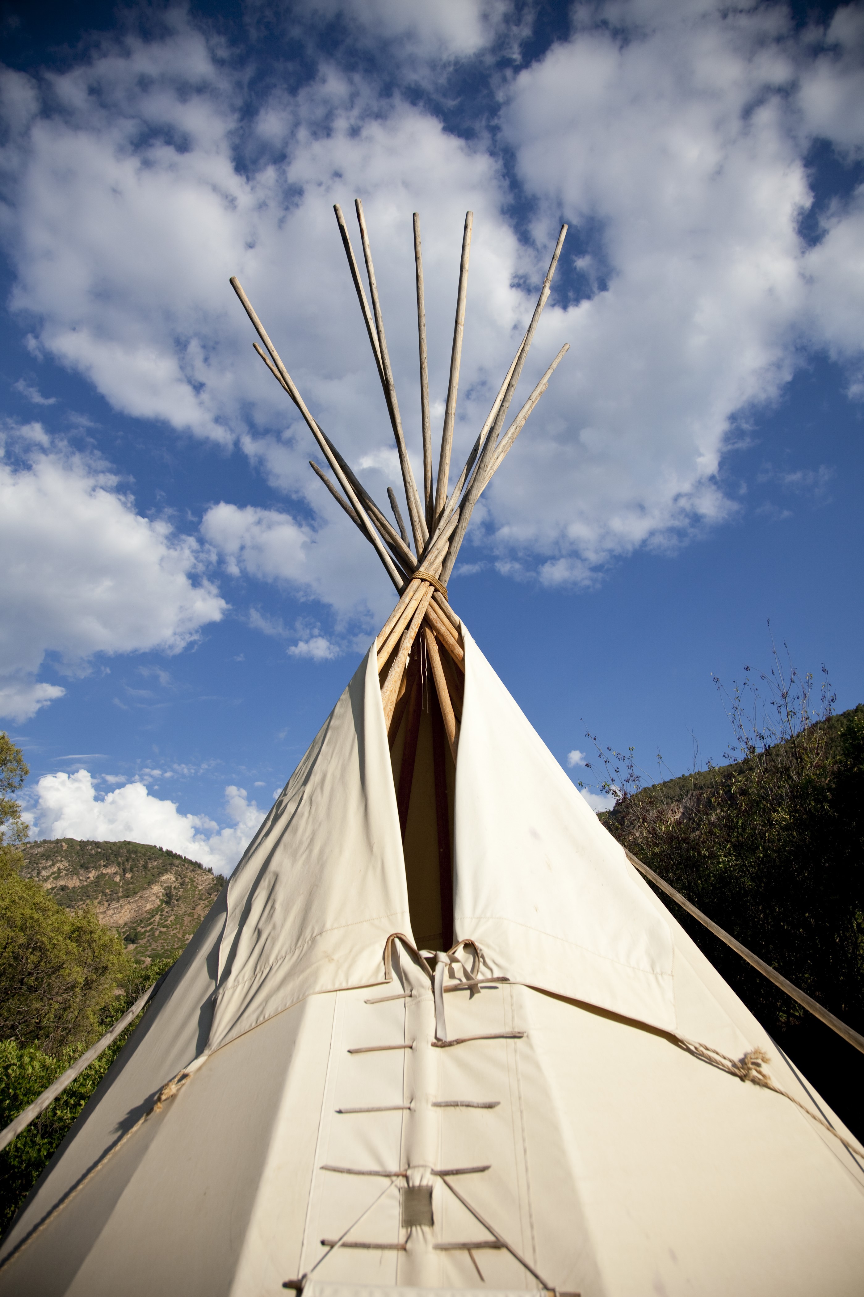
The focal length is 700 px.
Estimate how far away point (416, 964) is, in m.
1.50
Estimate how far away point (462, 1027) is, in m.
1.42
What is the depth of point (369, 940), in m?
1.52
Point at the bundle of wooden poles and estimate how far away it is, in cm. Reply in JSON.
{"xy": [437, 502], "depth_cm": 268.7}
